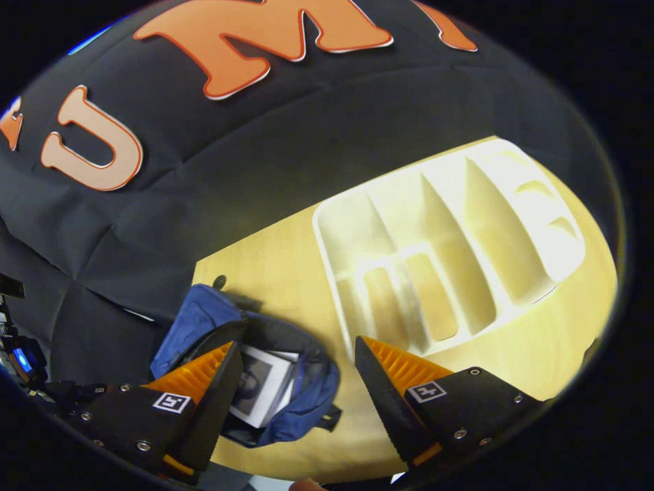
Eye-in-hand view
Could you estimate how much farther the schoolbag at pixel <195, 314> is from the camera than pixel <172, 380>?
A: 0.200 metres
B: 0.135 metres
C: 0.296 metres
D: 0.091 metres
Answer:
C: 0.296 metres
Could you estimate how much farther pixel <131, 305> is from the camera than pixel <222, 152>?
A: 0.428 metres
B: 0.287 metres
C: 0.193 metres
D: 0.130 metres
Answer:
C: 0.193 metres
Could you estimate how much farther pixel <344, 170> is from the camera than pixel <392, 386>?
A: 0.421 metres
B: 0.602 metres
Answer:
A: 0.421 metres
